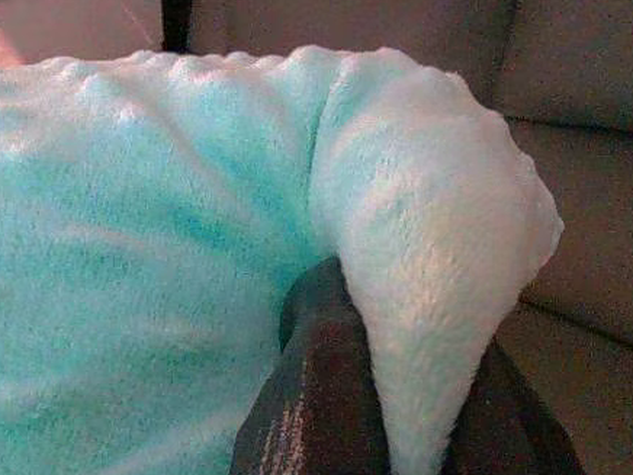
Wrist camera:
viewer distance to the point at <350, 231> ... 86 millimetres
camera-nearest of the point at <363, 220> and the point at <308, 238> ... the point at <363, 220>
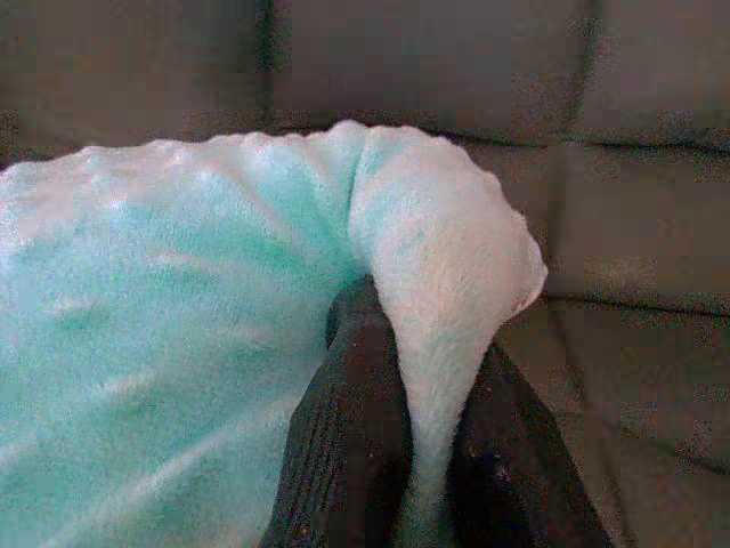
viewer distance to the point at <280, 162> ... 113 millimetres
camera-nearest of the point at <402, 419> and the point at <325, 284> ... the point at <402, 419>
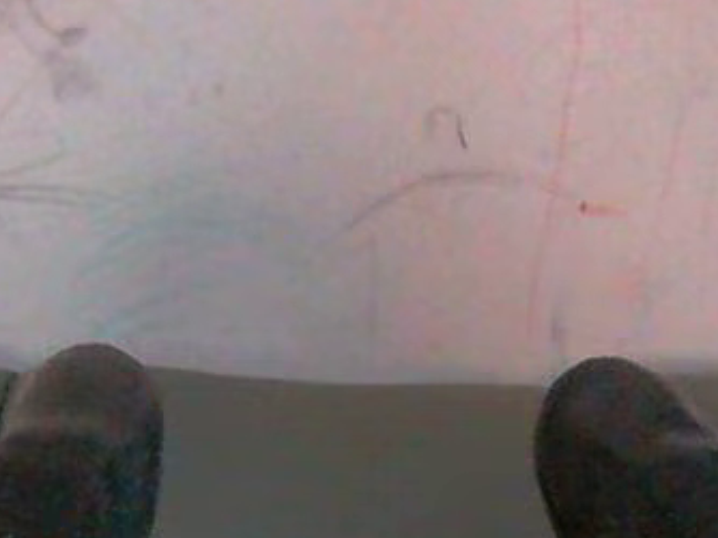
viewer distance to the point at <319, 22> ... 717 millimetres
